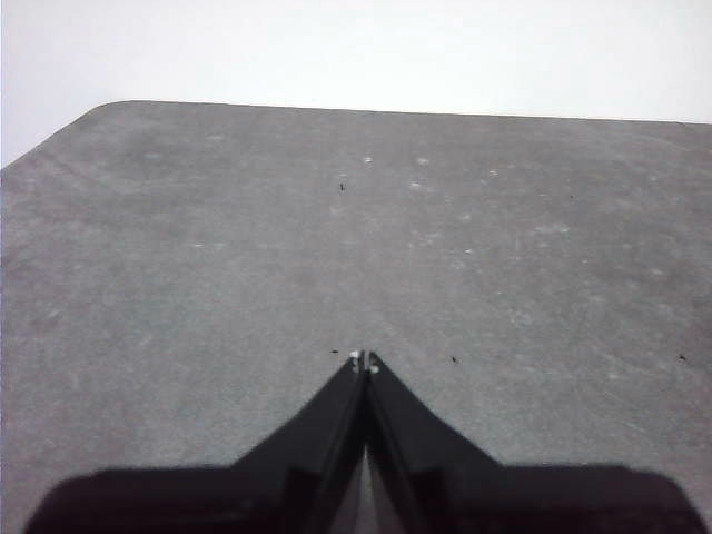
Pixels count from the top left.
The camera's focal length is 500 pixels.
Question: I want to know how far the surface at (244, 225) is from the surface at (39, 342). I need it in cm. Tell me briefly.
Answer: The straight-line distance between the surface at (244, 225) and the surface at (39, 342) is 17.9cm.

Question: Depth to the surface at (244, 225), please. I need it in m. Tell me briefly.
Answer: Measured from the camera, the surface at (244, 225) is 0.434m away.

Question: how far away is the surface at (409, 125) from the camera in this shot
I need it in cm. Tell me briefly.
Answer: The camera is separated from the surface at (409, 125) by 68.8cm.

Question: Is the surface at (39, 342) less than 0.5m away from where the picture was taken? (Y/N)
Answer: Y

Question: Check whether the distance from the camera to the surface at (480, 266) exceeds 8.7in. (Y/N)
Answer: Y

